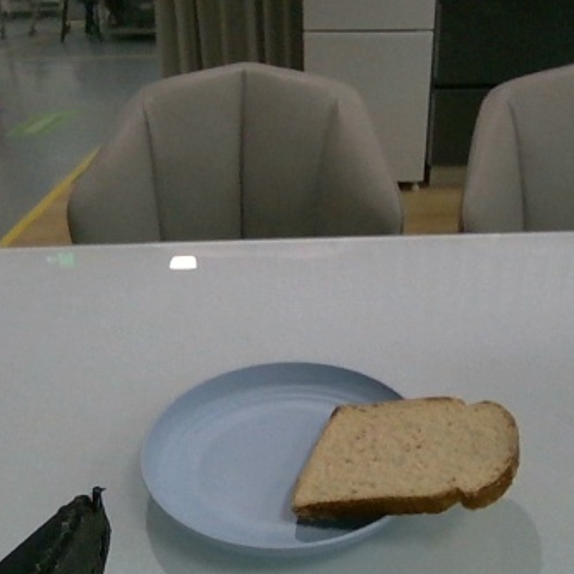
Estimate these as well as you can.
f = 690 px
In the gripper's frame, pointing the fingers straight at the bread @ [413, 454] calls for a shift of 6.0 cm to the right and 21.1 cm down.
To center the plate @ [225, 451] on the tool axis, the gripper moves 6.6 cm to the left and 25.1 cm down.
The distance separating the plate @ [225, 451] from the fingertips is 40.7 cm.
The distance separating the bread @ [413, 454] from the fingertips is 34.1 cm.
